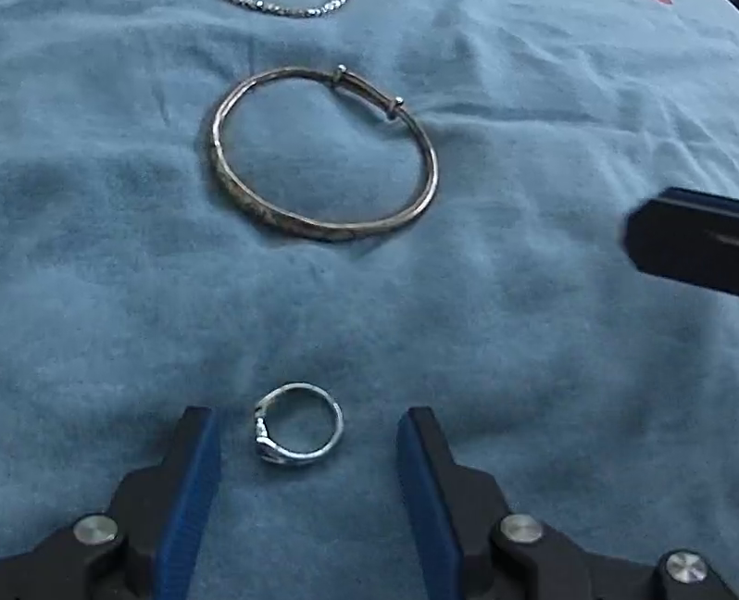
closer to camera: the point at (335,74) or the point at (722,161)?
the point at (335,74)
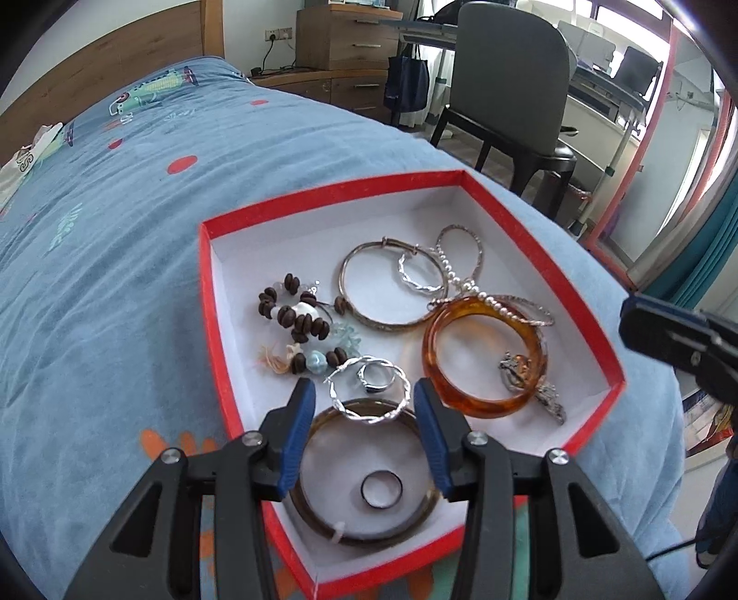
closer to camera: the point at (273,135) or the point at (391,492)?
the point at (391,492)
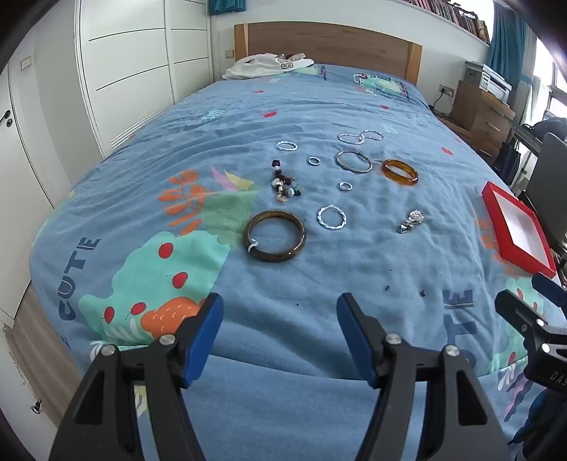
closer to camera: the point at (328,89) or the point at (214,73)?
the point at (328,89)
